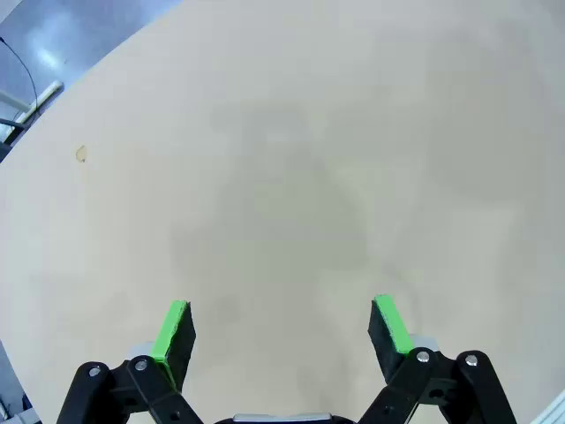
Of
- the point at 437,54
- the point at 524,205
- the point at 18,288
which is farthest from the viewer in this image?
the point at 18,288

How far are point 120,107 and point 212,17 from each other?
0.448 ft

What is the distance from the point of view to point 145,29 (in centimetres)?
30.0

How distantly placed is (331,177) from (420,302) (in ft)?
0.410

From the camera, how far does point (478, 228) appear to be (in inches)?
9.30

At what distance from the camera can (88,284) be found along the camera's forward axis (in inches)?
10.70

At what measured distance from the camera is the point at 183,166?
0.894 ft

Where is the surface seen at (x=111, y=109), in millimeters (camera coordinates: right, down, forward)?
(-178, -115, 291)

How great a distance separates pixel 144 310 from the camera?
262mm

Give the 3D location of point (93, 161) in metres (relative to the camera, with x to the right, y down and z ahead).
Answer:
(-0.192, -0.059, 0.286)

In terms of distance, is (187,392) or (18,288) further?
(18,288)

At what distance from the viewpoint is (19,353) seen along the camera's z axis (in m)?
0.277

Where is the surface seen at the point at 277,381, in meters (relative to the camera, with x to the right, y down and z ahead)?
(-0.003, 0.134, 0.242)

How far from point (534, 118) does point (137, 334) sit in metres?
0.439

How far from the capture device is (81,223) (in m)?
0.280

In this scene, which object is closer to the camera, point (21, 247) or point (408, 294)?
point (408, 294)

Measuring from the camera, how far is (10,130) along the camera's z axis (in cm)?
121.0

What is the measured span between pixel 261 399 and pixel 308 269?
0.391 ft

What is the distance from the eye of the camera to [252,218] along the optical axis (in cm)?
26.0

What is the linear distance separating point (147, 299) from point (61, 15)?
2.369 metres

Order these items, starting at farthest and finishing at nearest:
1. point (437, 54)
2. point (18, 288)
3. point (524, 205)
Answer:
point (18, 288) → point (437, 54) → point (524, 205)

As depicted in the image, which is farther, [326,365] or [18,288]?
[18,288]

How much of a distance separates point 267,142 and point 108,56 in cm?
23.0
